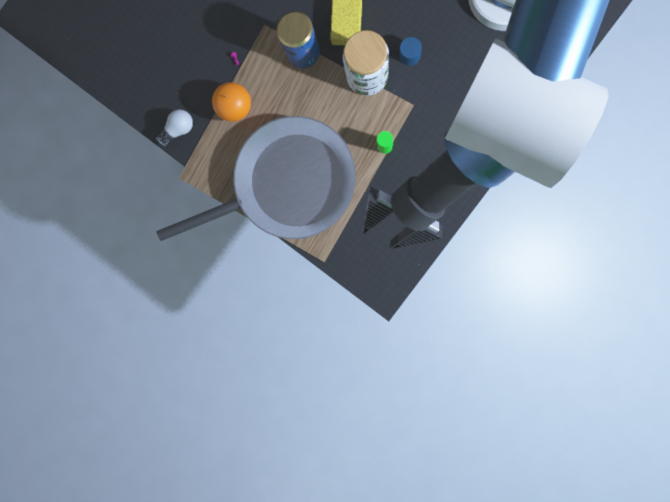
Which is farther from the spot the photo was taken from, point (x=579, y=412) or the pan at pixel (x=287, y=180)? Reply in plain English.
Point (x=579, y=412), I'd say.

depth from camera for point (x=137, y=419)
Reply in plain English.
1.895 m or so.

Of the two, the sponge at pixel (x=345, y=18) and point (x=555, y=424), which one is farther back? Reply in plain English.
Point (x=555, y=424) is the more distant one.

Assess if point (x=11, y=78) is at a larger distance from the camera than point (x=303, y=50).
Yes.

